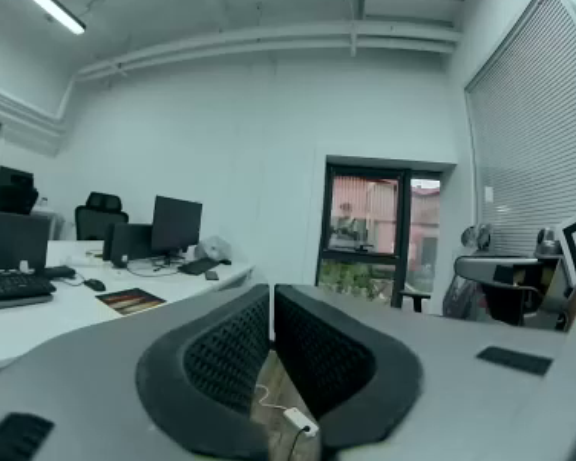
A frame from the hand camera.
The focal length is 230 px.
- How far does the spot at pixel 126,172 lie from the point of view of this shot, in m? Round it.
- 2.4 m
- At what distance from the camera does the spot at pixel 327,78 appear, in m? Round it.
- 2.0 m
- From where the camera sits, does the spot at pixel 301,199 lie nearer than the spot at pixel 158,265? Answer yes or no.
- no
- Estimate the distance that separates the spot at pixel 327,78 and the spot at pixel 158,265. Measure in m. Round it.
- 2.2 m
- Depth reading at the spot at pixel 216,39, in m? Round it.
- 1.7 m
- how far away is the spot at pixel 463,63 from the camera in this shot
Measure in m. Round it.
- 1.4 m
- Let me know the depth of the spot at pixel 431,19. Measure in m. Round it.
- 1.4 m
